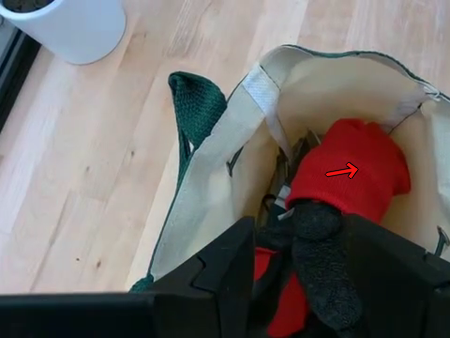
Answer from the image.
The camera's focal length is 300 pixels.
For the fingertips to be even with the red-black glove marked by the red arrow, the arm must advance 4 cm.
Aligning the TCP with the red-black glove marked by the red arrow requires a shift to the right.
